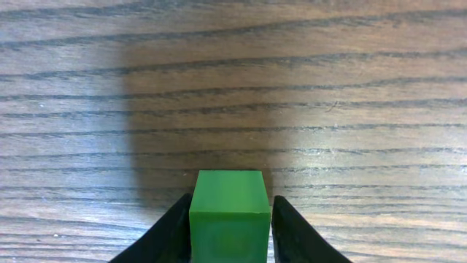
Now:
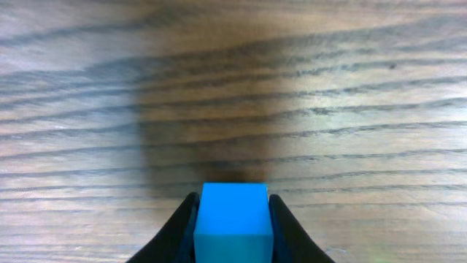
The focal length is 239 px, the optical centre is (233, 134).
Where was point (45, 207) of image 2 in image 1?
out of view
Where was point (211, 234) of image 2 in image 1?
moved
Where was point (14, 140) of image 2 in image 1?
out of view
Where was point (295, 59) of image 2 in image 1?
out of view
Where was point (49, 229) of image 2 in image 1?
out of view
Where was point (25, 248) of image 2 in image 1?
out of view
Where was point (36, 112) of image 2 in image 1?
out of view
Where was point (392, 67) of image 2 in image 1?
out of view
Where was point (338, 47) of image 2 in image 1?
out of view
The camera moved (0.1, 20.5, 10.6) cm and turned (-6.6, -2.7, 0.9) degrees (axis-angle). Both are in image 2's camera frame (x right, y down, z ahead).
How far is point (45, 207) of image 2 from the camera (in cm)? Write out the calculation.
In image 1: out of view, so can't triangulate
Estimated depth ≈ 11.6 cm
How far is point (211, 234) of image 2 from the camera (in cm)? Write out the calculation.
In image 1: it moved, so can't triangulate
Estimated depth ≈ 7.6 cm
